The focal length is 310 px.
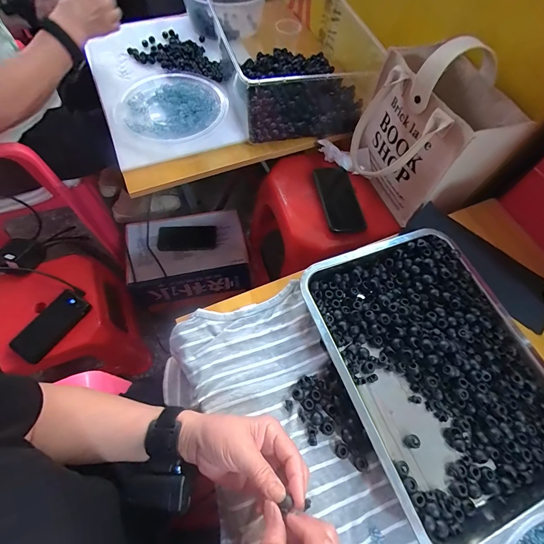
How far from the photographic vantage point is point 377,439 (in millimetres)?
338

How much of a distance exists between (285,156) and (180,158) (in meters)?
0.22

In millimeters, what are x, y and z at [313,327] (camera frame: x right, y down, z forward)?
(57, 78, 428)

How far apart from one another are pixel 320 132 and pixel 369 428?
558mm

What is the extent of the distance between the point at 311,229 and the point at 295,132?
0.20 metres

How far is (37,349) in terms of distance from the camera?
2.124ft

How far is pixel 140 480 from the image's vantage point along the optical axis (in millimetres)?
326

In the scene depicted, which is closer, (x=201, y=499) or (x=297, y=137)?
(x=201, y=499)

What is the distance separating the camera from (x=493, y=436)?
36.0cm

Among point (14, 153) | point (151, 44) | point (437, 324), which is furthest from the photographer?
point (151, 44)

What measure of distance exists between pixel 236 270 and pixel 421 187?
522 mm

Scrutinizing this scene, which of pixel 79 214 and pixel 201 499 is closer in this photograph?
pixel 201 499

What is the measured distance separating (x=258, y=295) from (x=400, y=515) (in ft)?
1.00

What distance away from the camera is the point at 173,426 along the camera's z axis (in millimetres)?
335

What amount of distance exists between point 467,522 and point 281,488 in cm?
21.3

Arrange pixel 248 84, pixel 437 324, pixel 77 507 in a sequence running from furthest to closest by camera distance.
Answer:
pixel 248 84
pixel 437 324
pixel 77 507

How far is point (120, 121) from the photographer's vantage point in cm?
65.1

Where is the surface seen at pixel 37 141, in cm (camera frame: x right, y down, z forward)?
(-50.2, -28.0, 66.0)

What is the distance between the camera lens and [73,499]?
0.30 m

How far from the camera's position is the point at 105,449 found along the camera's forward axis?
0.34 meters

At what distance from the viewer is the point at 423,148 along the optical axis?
0.51 meters

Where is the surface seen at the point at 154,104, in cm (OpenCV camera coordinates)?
(-25.9, -36.7, 67.7)
